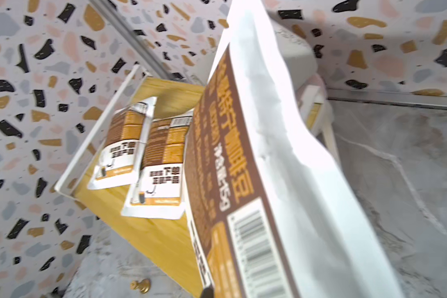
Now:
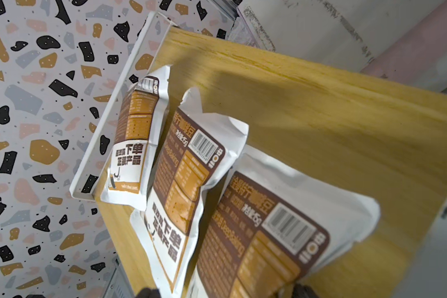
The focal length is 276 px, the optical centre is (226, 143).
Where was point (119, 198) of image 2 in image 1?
[108, 183]
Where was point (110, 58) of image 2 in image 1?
[60, 106]
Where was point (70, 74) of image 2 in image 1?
[19, 116]
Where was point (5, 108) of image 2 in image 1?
out of view
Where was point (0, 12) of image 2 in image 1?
out of view
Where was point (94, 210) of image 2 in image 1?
[16, 259]
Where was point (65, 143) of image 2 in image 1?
[0, 183]
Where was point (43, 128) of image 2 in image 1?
out of view
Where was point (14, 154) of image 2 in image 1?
out of view
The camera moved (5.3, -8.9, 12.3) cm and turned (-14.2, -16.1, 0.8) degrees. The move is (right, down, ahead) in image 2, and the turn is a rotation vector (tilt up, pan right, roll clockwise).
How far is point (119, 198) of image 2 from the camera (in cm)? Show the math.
Match in image 1: (108, 183)
Lens distortion: small
With the camera's turn undone = (108, 183) rotated by (14.2, 16.1, -0.8) degrees = (193, 114)
Shift in y = 114 - 198 = -84 px
Pixels from centre = 114 - 143 = -29 px
Depth = (focal length * move down - pixels from centre * move ahead) / shift = (276 * (-8.9) - (-29) * 12.3) / (-84) = (-2456.4 - (-356.7)) / (-84) = -2099.7 / (-84) = 25.0 cm
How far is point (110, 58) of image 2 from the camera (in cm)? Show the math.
Match in image 1: (60, 106)
Lens distortion: small, but non-square pixels can throw off triangulation
Depth: about 68.2 cm
